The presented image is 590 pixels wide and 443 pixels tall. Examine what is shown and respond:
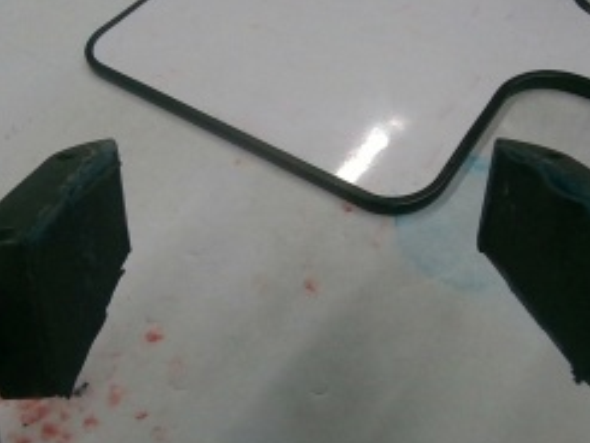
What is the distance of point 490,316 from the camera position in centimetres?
14.1

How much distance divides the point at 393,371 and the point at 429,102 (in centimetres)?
9.6

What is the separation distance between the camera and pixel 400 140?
0.174 meters

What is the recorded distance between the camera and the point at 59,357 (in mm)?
81

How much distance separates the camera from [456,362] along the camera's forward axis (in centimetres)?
13.5

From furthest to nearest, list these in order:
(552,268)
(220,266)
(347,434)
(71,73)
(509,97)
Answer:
(71,73), (509,97), (220,266), (347,434), (552,268)

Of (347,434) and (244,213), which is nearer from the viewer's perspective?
(347,434)

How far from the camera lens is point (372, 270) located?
5.95 inches

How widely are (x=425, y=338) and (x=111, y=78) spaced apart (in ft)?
0.501

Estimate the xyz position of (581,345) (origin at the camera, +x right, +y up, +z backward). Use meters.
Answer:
(0.045, -0.019, -0.083)

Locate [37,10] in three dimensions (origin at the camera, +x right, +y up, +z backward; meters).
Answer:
(-0.123, 0.100, -0.241)

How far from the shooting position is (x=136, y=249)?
0.161 m

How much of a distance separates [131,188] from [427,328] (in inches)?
4.11

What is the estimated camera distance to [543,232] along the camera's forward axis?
0.301 ft

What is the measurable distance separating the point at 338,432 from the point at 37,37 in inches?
8.26

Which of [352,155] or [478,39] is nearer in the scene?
[352,155]

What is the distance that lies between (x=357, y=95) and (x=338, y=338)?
91 mm

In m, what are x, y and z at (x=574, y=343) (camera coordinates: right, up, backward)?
(0.045, -0.019, -0.085)

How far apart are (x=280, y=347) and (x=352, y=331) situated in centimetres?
2.0

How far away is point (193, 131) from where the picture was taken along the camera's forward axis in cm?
18.7

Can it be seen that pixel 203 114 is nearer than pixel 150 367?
No

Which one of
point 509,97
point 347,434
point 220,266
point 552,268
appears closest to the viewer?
point 552,268

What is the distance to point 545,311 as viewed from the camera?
0.093 meters
